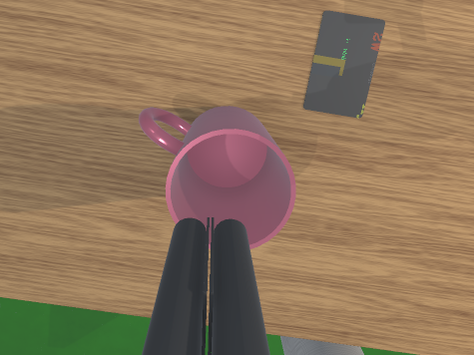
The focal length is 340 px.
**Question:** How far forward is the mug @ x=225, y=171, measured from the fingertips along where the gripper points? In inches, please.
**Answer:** Approximately 7.2 inches.

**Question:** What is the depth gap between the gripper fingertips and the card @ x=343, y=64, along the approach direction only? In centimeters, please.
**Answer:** Looks like 18.4 centimeters.

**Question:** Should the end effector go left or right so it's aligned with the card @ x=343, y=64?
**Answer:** Right.

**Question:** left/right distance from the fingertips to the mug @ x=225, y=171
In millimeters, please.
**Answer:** Best guess: 11 millimeters to the right.

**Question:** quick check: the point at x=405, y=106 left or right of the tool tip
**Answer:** Pretty sure it's right.

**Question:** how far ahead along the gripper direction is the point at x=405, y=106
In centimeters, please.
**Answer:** Around 18.4 centimeters to go.

